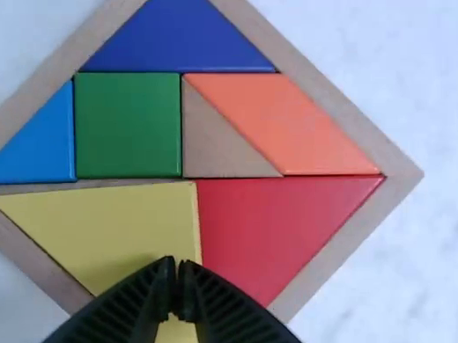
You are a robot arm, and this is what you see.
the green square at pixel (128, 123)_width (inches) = 1.4
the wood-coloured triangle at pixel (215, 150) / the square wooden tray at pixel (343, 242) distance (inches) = 2.2
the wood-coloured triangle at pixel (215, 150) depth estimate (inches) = 5.4
